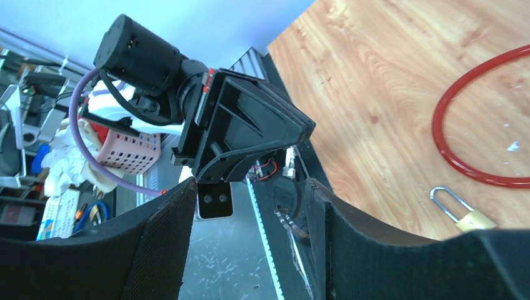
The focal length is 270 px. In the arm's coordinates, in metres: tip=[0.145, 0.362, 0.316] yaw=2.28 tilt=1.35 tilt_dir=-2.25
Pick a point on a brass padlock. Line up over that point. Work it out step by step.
Brass padlock: at (475, 221)
Spot straight below the gripper: (398, 234)
Gap right in the picture: about 0.089 m
Gap up in the picture: about 0.007 m
Picture right, in the arm's axes = (cos(yaw), sin(yaw)) = (cos(2.28), sin(2.28)) = (-0.651, 0.759)
Picture up, in the arm's axes = (-sin(yaw), cos(yaw)) = (-0.759, -0.651)
Move = gap right * picture right + gap up * picture up = 0.089 * (-0.651, 0.759) + 0.007 * (-0.759, -0.651) = (-0.063, 0.063) m
Target = tip + move = (0.145, 0.362) + (-0.063, 0.063) = (0.082, 0.425) m
Distance to move = sqrt((-0.063)^2 + 0.063^2) = 0.089 m
Already lined up (within 0.02 m)? 0.089 >= 0.02, so no
